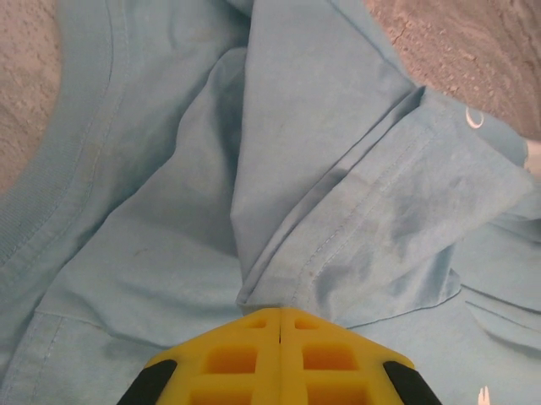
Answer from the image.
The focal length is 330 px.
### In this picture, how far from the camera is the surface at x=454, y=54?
about 0.229 meters

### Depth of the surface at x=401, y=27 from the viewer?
about 0.212 meters

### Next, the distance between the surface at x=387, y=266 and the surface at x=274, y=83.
about 0.093 meters

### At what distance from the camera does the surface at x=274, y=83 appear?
about 0.144 meters

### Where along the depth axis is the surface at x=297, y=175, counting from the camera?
about 0.134 meters

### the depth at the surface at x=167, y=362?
about 0.063 meters

